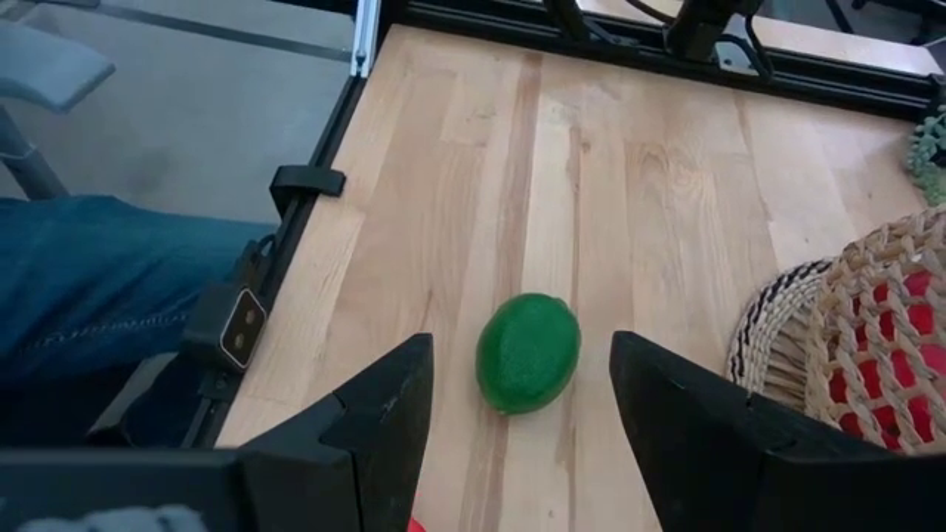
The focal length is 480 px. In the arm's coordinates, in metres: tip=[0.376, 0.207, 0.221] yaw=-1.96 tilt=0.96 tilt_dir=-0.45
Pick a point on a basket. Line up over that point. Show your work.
Basket: pixel (872, 333)
Spot straight below the gripper: (462, 501)
Error right in the image: about 0.212 m
Error up in the image: about 0.068 m
Image right, in the arm's axes = (cos(yaw), sin(yaw)) = (cos(-1.96), sin(-1.96)) = (-0.379, -0.925)
Image up, in the arm's axes = (-sin(yaw), cos(yaw)) = (0.925, -0.379)
Move = error right * image right + error up * image up = 0.212 * (-0.379, -0.925) + 0.068 * (0.925, -0.379) = (-0.017, -0.222) m
New position = tip + move = (0.376, 0.207) + (-0.017, -0.222) = (0.359, -0.015) m
Distance to move = sqrt((-0.017)^2 + (-0.222)^2) = 0.223 m
Lined up before moving (within 0.02 m)? 0.223 >= 0.02, so no
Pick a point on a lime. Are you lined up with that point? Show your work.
Lime: pixel (528, 352)
Spot straight below the gripper: (462, 501)
Error right in the image: about 0.038 m
Error up in the image: about 0.081 m
Image right, in the arm's axes = (cos(yaw), sin(yaw)) = (cos(-1.96), sin(-1.96)) = (-0.379, -0.925)
Image up, in the arm's axes = (-sin(yaw), cos(yaw)) = (0.925, -0.379)
Move = error right * image right + error up * image up = 0.038 * (-0.379, -0.925) + 0.081 * (0.925, -0.379) = (0.061, -0.066) m
New position = tip + move = (0.376, 0.207) + (0.061, -0.066) = (0.437, 0.141) m
Distance to move = sqrt(0.061^2 + (-0.066)^2) = 0.090 m
Lined up (within 0.02 m)? 0.090 >= 0.02, so no
